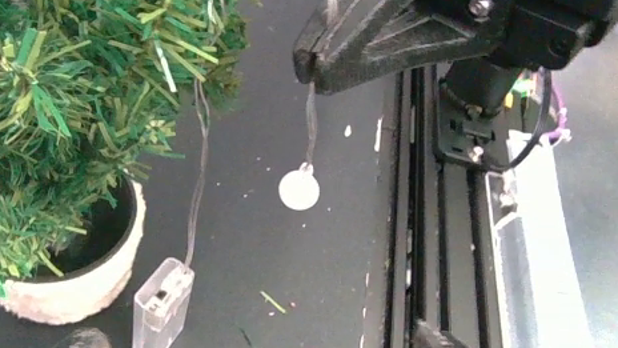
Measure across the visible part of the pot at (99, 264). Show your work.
Physical size ≈ 9.4 cm
Edges: (22, 318), (143, 220)
Apparent size = √((143 - 22)² + (318 - 220)²) = 156 px
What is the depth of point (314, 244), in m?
0.401
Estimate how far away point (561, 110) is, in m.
0.564
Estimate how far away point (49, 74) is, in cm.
15.6
